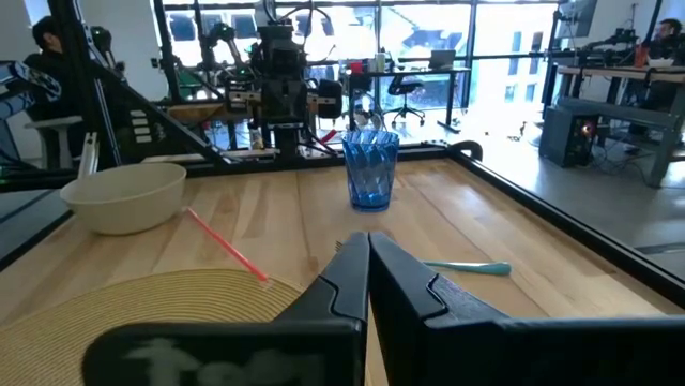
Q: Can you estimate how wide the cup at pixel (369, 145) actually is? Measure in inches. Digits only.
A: 2.8
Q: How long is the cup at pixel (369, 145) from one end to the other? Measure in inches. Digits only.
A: 5.2
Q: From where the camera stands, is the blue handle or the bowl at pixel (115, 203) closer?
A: blue handle
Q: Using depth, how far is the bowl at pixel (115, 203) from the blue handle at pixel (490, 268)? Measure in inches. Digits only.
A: 19.1
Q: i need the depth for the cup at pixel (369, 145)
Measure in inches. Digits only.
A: 20.1
